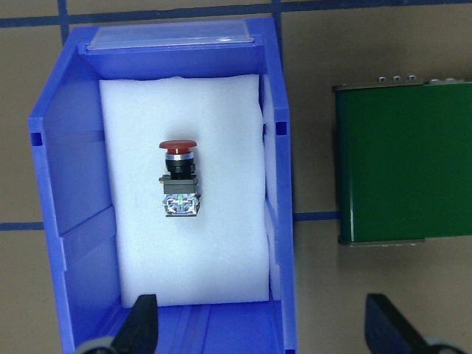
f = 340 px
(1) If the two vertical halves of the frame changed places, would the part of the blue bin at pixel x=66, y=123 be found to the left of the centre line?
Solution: No.
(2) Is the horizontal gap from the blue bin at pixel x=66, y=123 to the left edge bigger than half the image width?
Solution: No.
